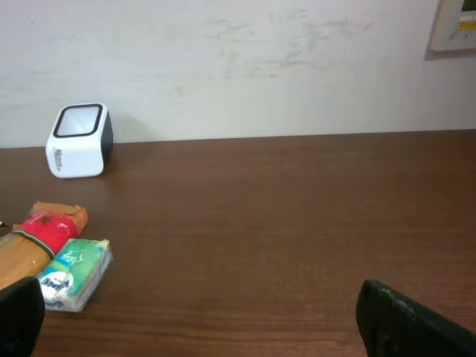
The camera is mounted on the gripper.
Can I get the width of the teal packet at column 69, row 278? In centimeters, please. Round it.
Close to 5 cm.
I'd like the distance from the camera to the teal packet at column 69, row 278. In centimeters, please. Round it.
Maybe 30 cm.
